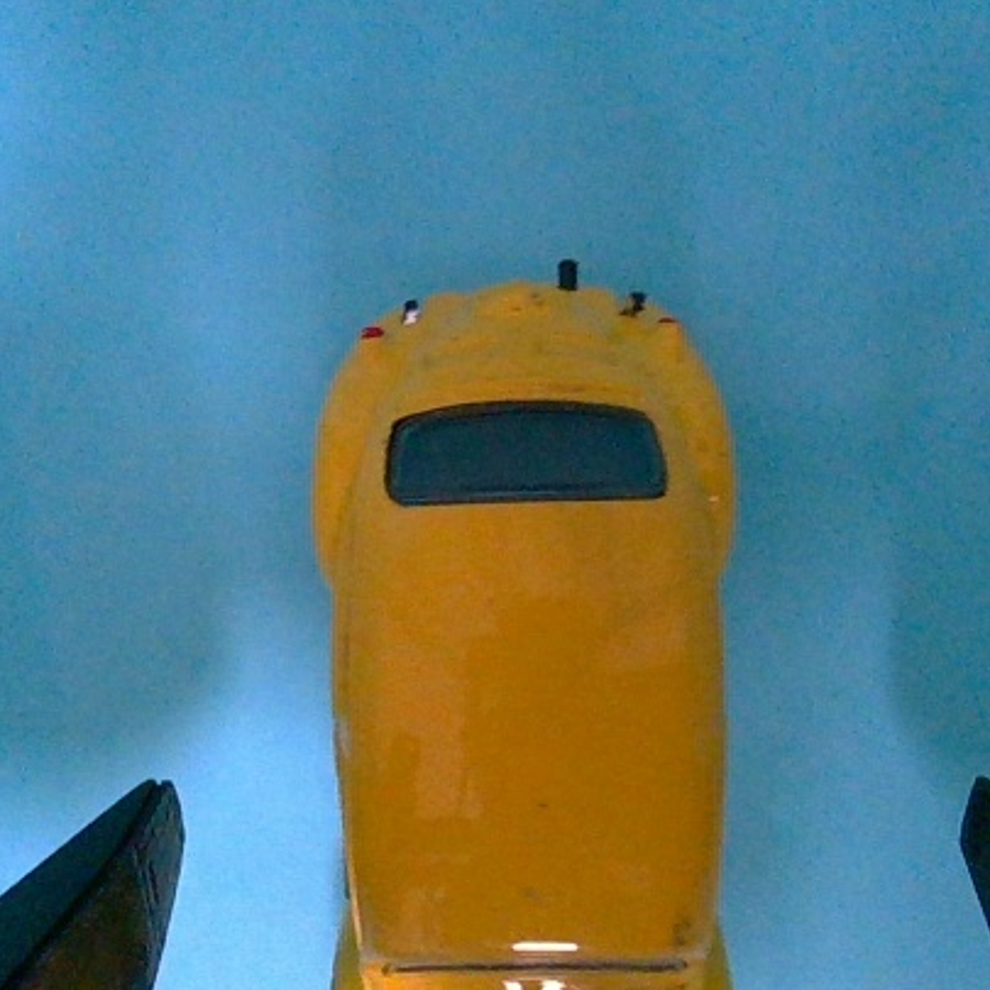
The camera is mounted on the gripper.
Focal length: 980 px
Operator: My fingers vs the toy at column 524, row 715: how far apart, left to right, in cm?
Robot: It comes to 0.4 cm left.
